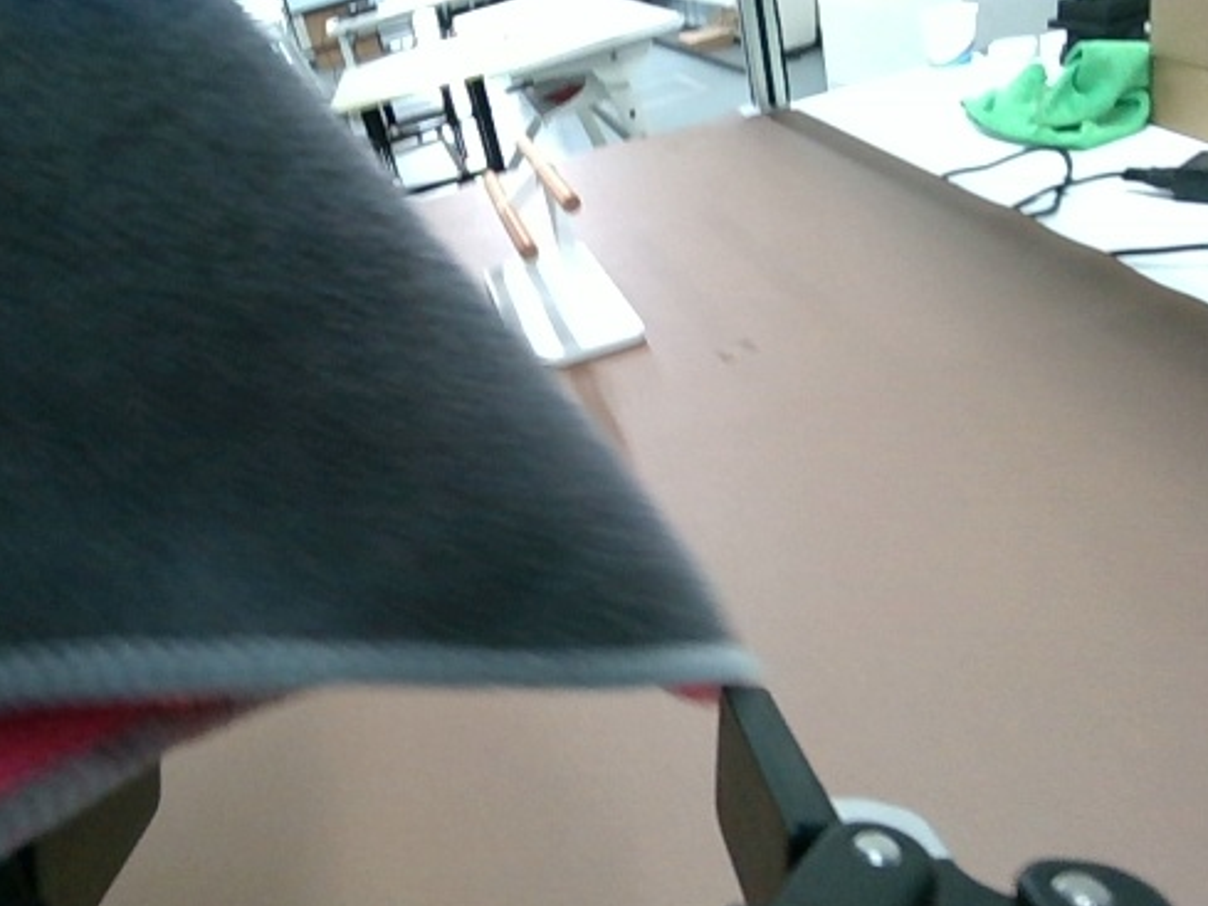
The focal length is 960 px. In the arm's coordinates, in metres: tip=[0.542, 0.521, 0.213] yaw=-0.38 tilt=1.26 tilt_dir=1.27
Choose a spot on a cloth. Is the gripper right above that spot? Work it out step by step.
Cloth: pixel (85, 257)
Going straight down, the gripper lands at: (447, 704)
Gap right in the picture: about -0.018 m
Gap up in the picture: about -0.015 m, ignoring height (the point only appears above the landing spot because of the viewpoint)
Picture right, in the arm's axes = (cos(yaw), sin(yaw)) = (cos(-0.38), sin(-0.38)) = (0.929, -0.371)
Picture up, in the arm's axes = (-sin(yaw), cos(yaw)) = (0.371, 0.929)
Move = gap right * picture right + gap up * picture up = -0.018 * (0.929, -0.371) + (-0.015) * (0.371, 0.929) = (-0.022, -0.007) m
New position = tip + move = (0.542, 0.521) + (-0.022, -0.007) = (0.520, 0.514) m
Distance to move = sqrt((-0.022)^2 + (-0.007)^2) = 0.023 m
Lined up (within 0.02 m)? 0.023 >= 0.02, so no
